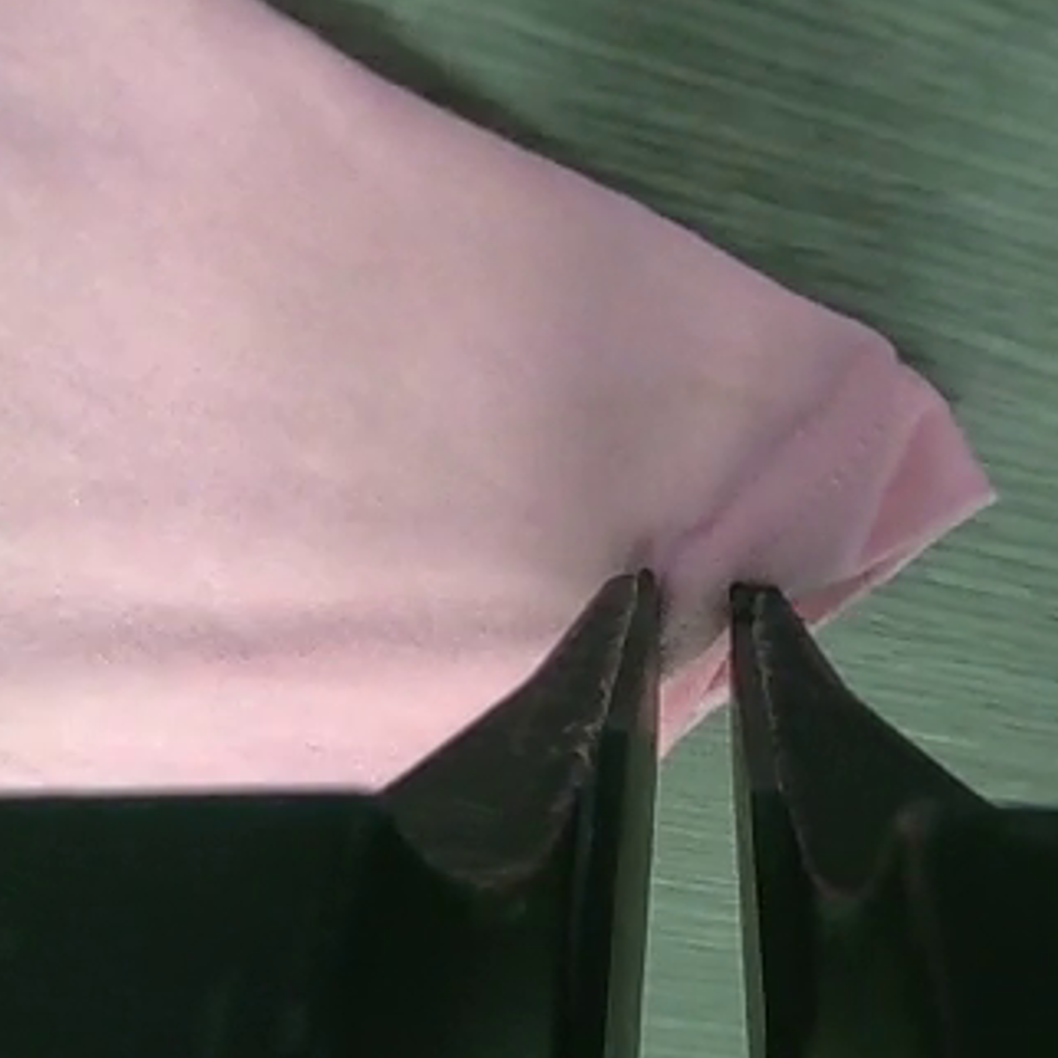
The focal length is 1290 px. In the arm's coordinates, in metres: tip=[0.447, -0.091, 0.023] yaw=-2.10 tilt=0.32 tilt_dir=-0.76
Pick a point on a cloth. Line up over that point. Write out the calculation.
Cloth: pixel (162, 412)
Going straight down, the gripper lands at: (692, 594)
Error right in the picture ≈ -0.055 m
Error up in the picture ≈ 0.027 m
Picture right, in the arm's axes = (cos(yaw), sin(yaw)) = (cos(-2.10), sin(-2.10)) = (-0.505, -0.863)
Picture up, in the arm's axes = (-sin(yaw), cos(yaw)) = (0.863, -0.505)
Move = error right × picture right + error up × picture up = -0.055 × (-0.505, -0.863) + 0.027 × (0.863, -0.505) = (0.051, 0.034) m
New position = tip + move = (0.447, -0.091) + (0.051, 0.034) = (0.498, -0.057) m
Length of the move = √(0.051² + 0.034²) = 0.061 m
Lined up already (within 0.02 m)? 0.061 ≥ 0.02, so no
